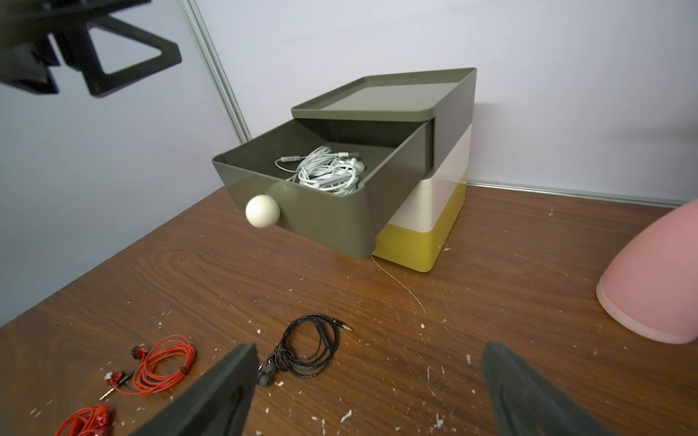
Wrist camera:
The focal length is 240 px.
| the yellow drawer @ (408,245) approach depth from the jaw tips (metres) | 0.23 |
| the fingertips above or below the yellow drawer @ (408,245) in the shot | below |
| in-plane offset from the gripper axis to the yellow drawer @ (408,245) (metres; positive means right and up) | (+0.06, -0.10) |
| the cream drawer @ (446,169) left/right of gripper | right |
